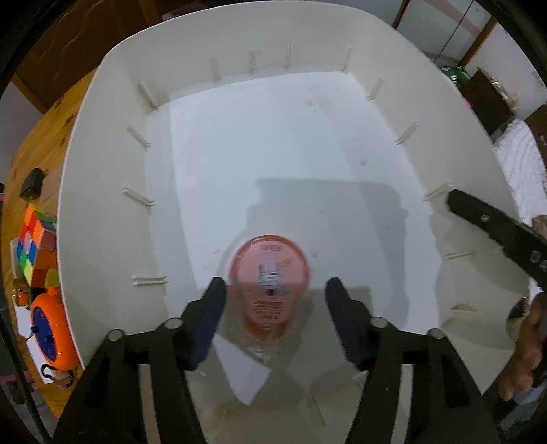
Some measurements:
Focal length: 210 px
does the point at <446, 308> sit closer to the lens than the point at <332, 307> does
A) Yes
B) No
Answer: B)
does the point at <254, 58> sit closer to the lens than the point at <241, 320> does
A) Yes
B) No
Answer: B)
does the point at <356, 253> sit closer to the lens than the point at <390, 328> does
A) No
B) Yes
Answer: A)
From where this photo was taken, how far away is the point at <172, 264>?
A) 71 mm
B) 139 mm
Answer: B)
Taking depth into account, what's the distance between the point at <241, 320> and the point at <446, 308>?
A) 283 mm
B) 432 mm
C) 122 mm
D) 186 mm
Answer: D)
Could you tell me how far apart the point at <356, 253> and the point at <390, 328> really are?
A) 82 mm
B) 40 mm
Answer: A)
Measure how far the point at <254, 58> and the point at <332, 307> are from each other.
A) 221 mm
B) 441 mm
C) 110 mm
Answer: A)
